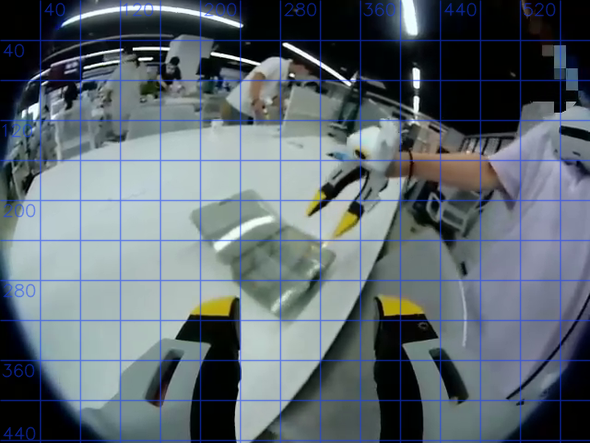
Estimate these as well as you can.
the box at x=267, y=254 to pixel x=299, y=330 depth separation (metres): 0.06
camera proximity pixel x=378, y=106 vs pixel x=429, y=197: pixel x=429, y=197
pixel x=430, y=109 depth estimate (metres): 4.26
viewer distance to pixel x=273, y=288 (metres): 0.29
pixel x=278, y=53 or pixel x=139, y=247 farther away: pixel x=278, y=53
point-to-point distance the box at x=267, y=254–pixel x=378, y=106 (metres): 5.94
